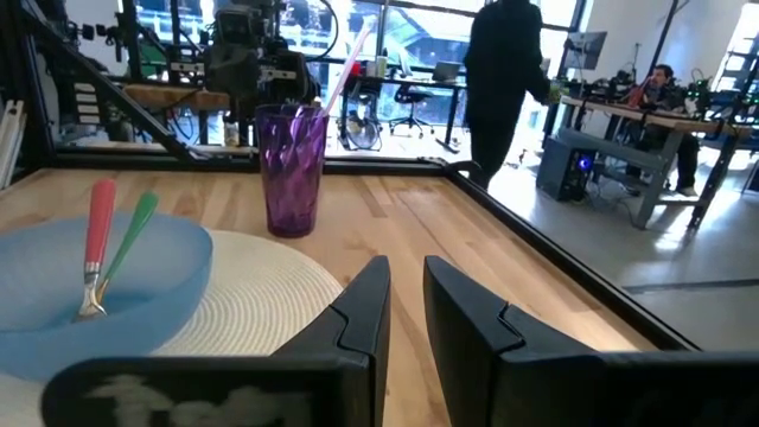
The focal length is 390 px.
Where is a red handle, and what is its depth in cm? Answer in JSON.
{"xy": [103, 190], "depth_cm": 31.0}
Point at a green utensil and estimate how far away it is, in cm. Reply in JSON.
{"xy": [148, 199], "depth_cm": 37.0}
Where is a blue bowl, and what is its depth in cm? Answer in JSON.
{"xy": [180, 259], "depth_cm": 35.6}
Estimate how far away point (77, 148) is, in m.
0.683
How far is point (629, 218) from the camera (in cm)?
321.8
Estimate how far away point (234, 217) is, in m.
0.534
